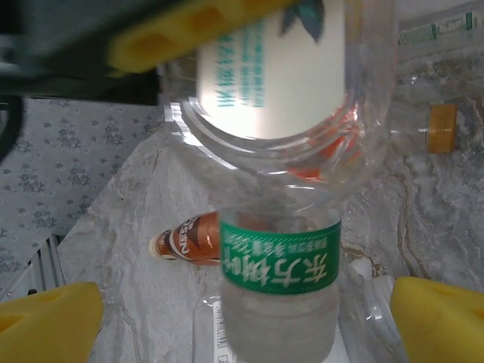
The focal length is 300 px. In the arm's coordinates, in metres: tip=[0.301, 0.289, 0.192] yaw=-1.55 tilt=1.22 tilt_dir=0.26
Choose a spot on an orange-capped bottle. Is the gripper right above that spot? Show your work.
Orange-capped bottle: pixel (439, 127)
Going straight down, the gripper lands: below the picture
Offset right in the picture ≈ 0.099 m
Offset up in the picture ≈ 0.145 m
Picture right, in the arm's axes = (cos(yaw), sin(yaw)) = (cos(-1.55), sin(-1.55)) = (0.021, -1.000)
Picture up, in the arm's axes = (-sin(yaw), cos(yaw)) = (1.000, 0.021)
Move = offset right × picture right + offset up × picture up = 0.099 × (0.021, -1.000) + 0.145 × (1.000, 0.021) = (0.147, -0.096) m
Target = tip + move = (0.301, 0.289) + (0.147, -0.096) = (0.448, 0.193) m
Distance to move = √(0.147² + (-0.096)²) = 0.176 m
Lined up (within 0.02 m)? 0.176 ≥ 0.02, so no
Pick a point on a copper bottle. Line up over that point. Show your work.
Copper bottle: pixel (189, 236)
Going straight down, the gripper lands: below the picture
Offset right in the picture ≈ -0.137 m
Offset up in the picture ≈ 0.118 m
Picture right, in the arm's axes = (cos(yaw), sin(yaw)) = (cos(-1.55), sin(-1.55)) = (0.021, -1.000)
Picture up, in the arm's axes = (-sin(yaw), cos(yaw)) = (1.000, 0.021)
Move = offset right × picture right + offset up × picture up = -0.137 × (0.021, -1.000) + 0.118 × (1.000, 0.021) = (0.115, 0.139) m
Target = tip + move = (0.301, 0.289) + (0.115, 0.139) = (0.416, 0.428) m
Distance to move = √(0.115² + 0.139²) = 0.180 m
Lined up to begin with (within 0.02 m)? 0.180 ≥ 0.02, so no
